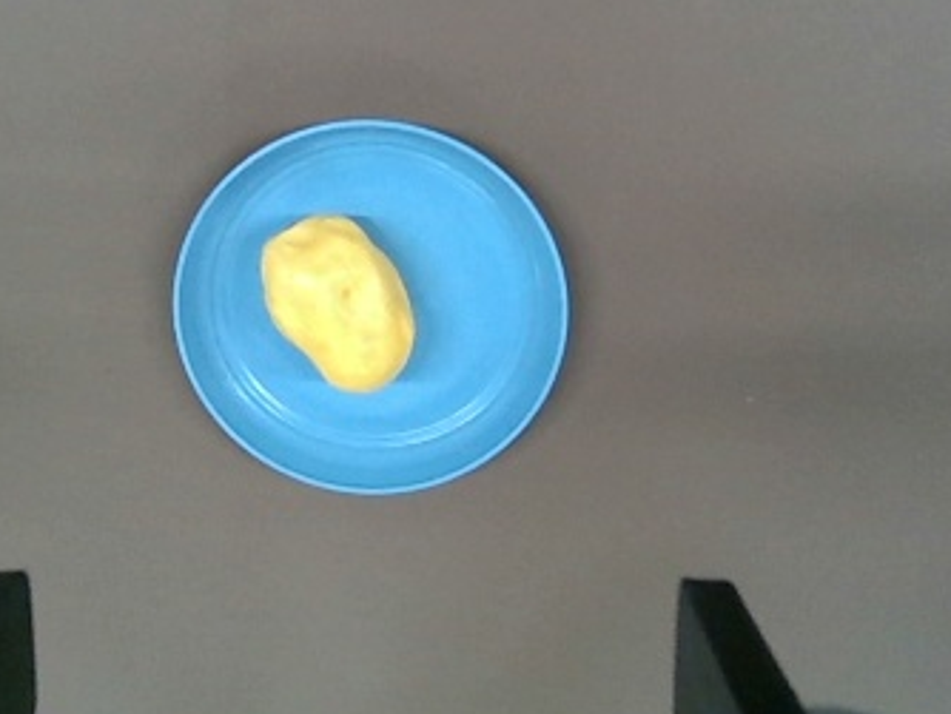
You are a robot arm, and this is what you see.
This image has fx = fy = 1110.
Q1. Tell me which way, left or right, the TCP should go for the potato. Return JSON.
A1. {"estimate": "left"}

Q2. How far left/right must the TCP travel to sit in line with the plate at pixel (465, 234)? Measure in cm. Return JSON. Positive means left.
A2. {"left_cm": -2.9}

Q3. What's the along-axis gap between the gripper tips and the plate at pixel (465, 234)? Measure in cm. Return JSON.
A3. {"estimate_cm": 39.5}

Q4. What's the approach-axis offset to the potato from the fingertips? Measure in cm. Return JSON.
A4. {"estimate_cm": 35.1}

